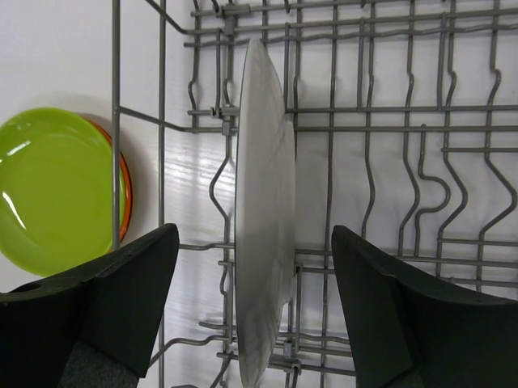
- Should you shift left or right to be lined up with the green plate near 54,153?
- Left
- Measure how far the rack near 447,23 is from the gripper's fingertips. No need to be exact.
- 23 centimeters
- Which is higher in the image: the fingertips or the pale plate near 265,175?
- The pale plate near 265,175
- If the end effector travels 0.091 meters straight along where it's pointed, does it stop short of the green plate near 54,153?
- Yes
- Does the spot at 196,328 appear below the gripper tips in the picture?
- Yes
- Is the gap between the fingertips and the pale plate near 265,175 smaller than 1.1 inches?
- No
